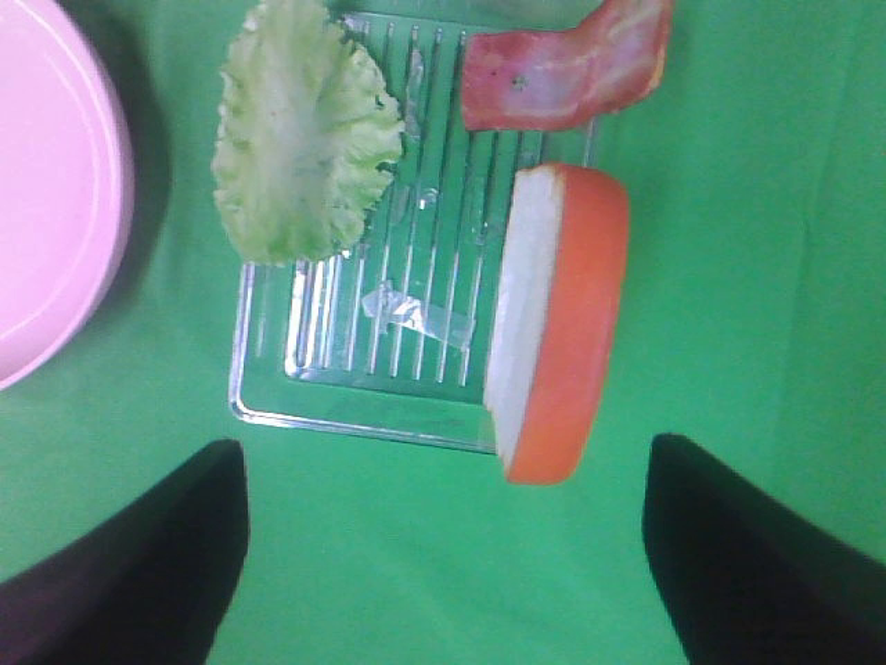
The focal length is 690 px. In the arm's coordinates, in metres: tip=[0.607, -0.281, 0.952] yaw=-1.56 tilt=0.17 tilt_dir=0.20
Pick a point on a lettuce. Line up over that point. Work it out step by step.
Lettuce: at (309, 146)
Spot straight below the gripper: (447, 290)
Error right in the picture ≈ -0.062 m
Error up in the picture ≈ 0.065 m
Picture right, in the arm's axes = (cos(yaw), sin(yaw)) = (cos(-1.56), sin(-1.56)) = (0.011, -1.000)
Picture up, in the arm's axes = (-sin(yaw), cos(yaw)) = (1.000, 0.011)
Move = error right × picture right + error up × picture up = -0.062 × (0.011, -1.000) + 0.065 × (1.000, 0.011) = (0.064, 0.063) m
Target = tip + move = (0.607, -0.281) + (0.064, 0.063) = (0.671, -0.218) m
Distance to move = √(0.064² + 0.063²) = 0.090 m
Lined up already (within 0.02 m)? 0.090 ≥ 0.02, so no
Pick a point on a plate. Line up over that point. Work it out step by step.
Plate: at (65, 155)
Spot straight below the gripper: (447, 290)
Error right in the picture ≈ -0.167 m
Error up in the picture ≈ 0.058 m
Picture right, in the arm's axes = (cos(yaw), sin(yaw)) = (cos(-1.56), sin(-1.56)) = (0.011, -1.000)
Picture up, in the arm's axes = (-sin(yaw), cos(yaw)) = (1.000, 0.011)
Move = error right × picture right + error up × picture up = -0.167 × (0.011, -1.000) + 0.058 × (1.000, 0.011) = (0.056, 0.168) m
Target = tip + move = (0.607, -0.281) + (0.056, 0.168) = (0.663, -0.113) m
Distance to move = √(0.056² + 0.168²) = 0.177 m
Lined up already (within 0.02 m)? 0.177 ≥ 0.02, so no
